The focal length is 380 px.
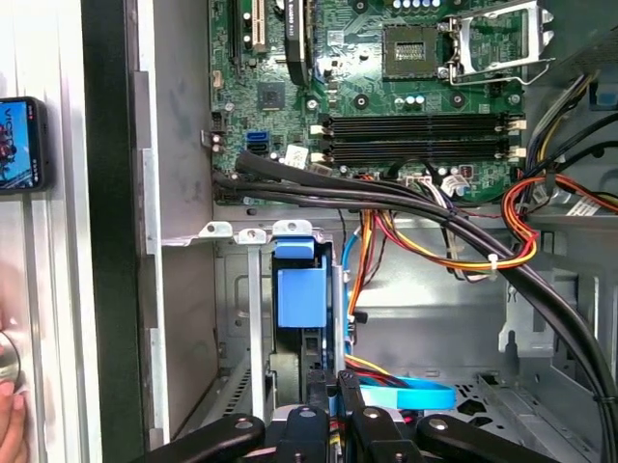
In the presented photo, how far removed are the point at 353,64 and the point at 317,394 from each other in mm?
255

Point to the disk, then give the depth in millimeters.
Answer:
[300, 299], 169 millimeters

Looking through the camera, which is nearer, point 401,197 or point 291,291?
point 291,291

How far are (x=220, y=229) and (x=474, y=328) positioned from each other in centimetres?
25.0

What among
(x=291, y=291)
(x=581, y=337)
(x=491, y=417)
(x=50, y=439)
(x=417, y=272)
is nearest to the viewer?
(x=291, y=291)

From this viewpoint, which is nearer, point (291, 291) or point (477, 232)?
point (291, 291)

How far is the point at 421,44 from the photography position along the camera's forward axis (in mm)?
295

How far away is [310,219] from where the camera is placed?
312 mm

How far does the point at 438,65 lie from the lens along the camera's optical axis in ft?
0.971

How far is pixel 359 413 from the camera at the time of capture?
0.113 meters

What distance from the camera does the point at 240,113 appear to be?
1.004 ft

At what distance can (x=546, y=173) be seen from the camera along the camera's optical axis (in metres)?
0.260

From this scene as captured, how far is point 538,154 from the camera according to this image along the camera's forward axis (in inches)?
11.44

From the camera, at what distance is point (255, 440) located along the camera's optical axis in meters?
0.101

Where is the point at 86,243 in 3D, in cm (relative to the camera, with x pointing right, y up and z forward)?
(-19.7, -0.7, 33.5)

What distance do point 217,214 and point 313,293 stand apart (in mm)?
176

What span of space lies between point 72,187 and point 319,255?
26.9 centimetres

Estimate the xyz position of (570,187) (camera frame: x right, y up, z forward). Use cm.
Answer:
(18.0, 3.3, 26.0)
